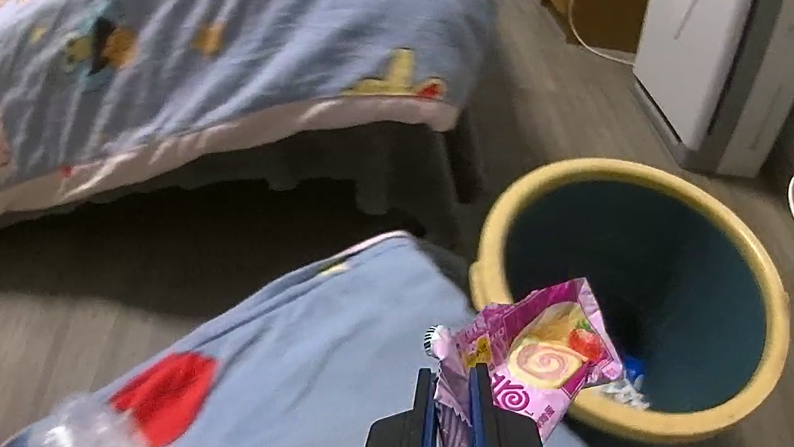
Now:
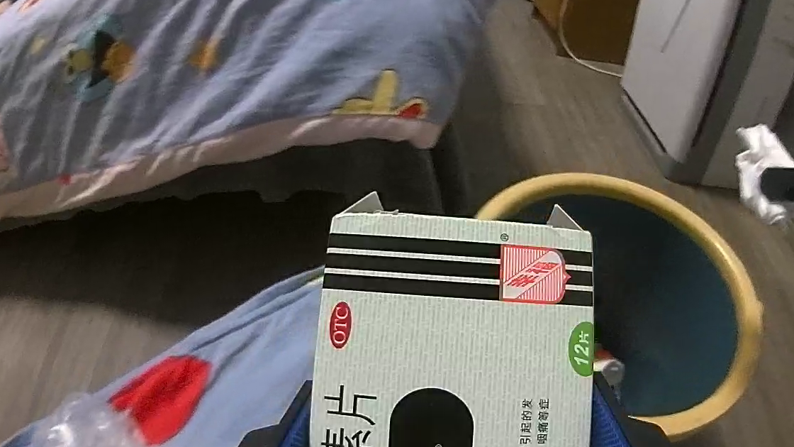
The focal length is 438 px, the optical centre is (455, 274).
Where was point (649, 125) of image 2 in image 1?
[662, 113]
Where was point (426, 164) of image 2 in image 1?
[440, 150]
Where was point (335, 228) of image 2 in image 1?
moved
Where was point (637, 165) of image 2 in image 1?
[651, 152]
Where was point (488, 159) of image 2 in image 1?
[500, 146]
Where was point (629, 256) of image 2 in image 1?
[653, 245]
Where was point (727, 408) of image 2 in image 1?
[758, 403]
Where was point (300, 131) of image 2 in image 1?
[309, 115]
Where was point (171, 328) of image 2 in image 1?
[176, 322]
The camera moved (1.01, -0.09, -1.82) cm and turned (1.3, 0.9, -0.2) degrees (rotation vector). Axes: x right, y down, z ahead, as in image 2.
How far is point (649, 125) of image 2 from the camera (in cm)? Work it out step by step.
Same point in image 1: (662, 113)
Lens distortion: too large to triangulate
Estimated depth ≈ 93.3 cm
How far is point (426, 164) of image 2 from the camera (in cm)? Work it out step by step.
Same point in image 1: (440, 150)
Lens distortion: small
With the camera's turn undone = (440, 150) rotated by (-1.3, -0.9, 0.2) degrees = (434, 161)
Disparity in x = 434 - 426 = 8 px, too small to triangulate
Estimated depth ≈ 50.8 cm
